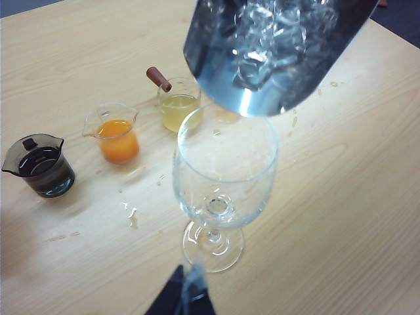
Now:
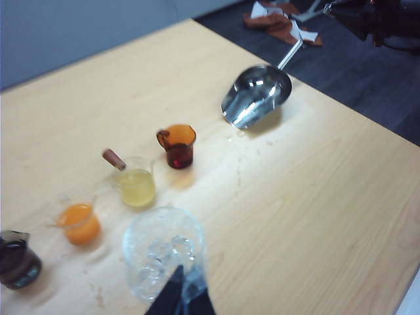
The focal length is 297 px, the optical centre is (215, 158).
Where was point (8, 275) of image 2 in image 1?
[39, 182]
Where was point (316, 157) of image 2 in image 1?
[388, 105]
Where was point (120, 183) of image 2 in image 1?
[163, 104]
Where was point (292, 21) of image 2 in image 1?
out of view
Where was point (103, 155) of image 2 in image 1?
[147, 73]
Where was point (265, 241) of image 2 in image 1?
[320, 187]
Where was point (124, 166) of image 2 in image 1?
[169, 87]
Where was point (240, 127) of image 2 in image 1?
hidden
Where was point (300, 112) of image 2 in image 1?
[372, 54]
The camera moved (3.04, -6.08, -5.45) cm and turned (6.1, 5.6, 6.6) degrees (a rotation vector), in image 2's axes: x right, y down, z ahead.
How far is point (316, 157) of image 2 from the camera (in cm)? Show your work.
In image 1: (388, 105)
Lens distortion: small
Without the rotation = (388, 105) rotated by (-6.1, -5.6, -6.6) degrees = (344, 122)
Parallax in y = 122 - 157 = -35 px
Pixels from centre = 122 - 158 = -36 px
Depth = (focal length * move down - pixels from centre * move ahead) / parallax = (297 * (-6.08) - (-36) * (-5.45)) / (-35) = (-1805.76 - 196.2) / (-35) = -2001.96 / (-35) = 57.2 cm
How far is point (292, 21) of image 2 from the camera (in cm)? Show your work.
In image 1: out of view, so can't triangulate
Estimated depth ~ 249.2 cm
